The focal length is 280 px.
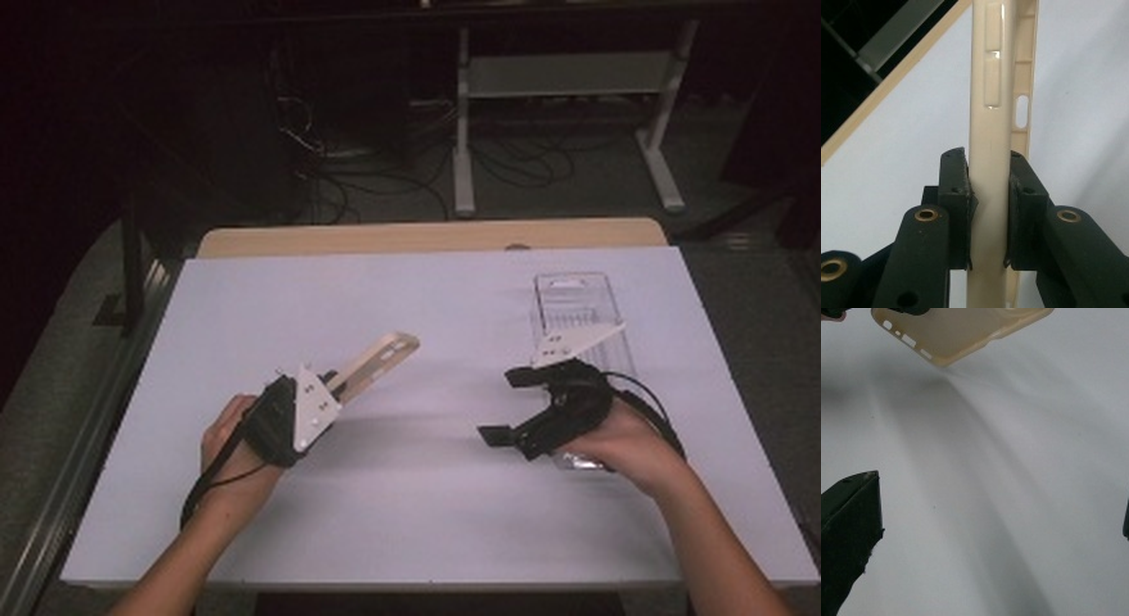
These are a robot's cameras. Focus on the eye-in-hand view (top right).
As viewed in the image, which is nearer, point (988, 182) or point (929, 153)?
point (988, 182)

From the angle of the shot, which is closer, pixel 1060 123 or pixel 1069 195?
pixel 1069 195

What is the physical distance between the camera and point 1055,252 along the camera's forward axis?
6.5cm

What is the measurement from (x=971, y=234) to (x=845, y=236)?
9.18 inches

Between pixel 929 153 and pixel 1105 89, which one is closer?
pixel 1105 89

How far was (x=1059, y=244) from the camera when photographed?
0.07 meters

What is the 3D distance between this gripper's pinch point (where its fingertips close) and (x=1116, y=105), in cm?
14.3

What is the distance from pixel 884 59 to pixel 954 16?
1233 mm

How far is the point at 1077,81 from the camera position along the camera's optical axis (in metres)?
0.24

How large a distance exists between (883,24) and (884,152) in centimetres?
144.3

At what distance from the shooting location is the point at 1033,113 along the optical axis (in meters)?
0.24

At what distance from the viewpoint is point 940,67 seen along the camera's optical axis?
36.3 centimetres

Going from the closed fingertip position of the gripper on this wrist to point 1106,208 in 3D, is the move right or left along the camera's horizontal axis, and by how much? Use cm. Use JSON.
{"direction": "right", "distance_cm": 7.7}

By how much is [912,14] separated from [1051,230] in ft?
5.71

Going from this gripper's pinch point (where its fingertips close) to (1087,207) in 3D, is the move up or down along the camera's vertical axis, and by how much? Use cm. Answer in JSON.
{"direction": "down", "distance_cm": 2.5}

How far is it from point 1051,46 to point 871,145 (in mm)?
233

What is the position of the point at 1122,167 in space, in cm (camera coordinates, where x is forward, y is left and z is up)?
(18.1, -9.2, -0.8)

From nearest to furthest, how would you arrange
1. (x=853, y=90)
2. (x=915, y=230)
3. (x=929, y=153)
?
(x=915, y=230) → (x=929, y=153) → (x=853, y=90)

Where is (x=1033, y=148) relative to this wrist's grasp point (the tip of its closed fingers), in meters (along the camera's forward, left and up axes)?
(0.107, -0.044, 0.012)

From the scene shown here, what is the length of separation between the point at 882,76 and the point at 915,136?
4.707 feet

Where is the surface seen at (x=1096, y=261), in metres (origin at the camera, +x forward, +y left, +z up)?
(0.058, -0.024, -0.022)

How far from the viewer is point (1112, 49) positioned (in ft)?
0.78

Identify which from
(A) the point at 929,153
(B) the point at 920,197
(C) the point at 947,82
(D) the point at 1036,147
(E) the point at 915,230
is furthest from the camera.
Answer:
(C) the point at 947,82

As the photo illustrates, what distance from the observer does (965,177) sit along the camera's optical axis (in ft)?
0.28

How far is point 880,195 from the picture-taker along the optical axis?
278 mm

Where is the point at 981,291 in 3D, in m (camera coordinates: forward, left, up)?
(0.084, -0.002, -0.041)

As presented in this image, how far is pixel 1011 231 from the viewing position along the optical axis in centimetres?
8.0
